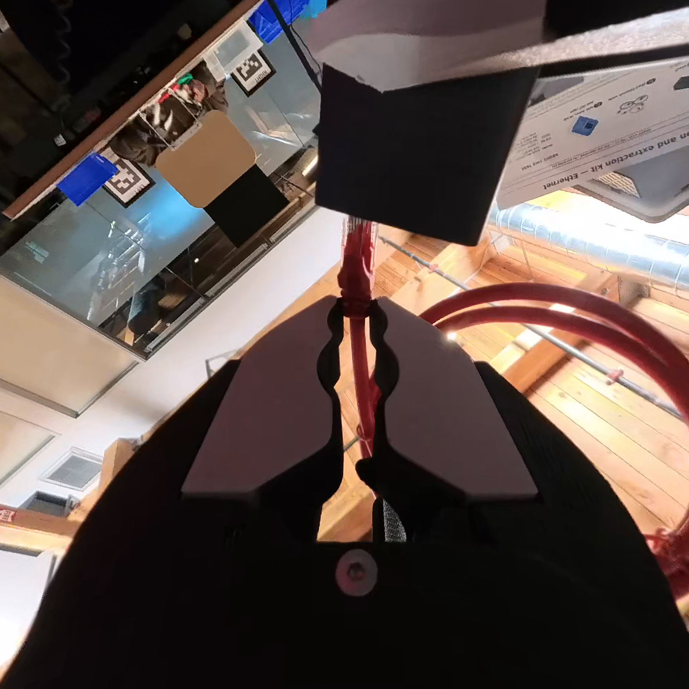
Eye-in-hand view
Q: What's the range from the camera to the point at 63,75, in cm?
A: 115.1 cm
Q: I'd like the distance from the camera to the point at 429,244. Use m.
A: 4.101 m
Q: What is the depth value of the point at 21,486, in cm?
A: 425.5 cm
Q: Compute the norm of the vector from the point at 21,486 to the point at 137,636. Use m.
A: 5.677 m
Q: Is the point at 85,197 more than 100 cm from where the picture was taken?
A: yes
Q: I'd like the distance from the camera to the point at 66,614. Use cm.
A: 5.4 cm
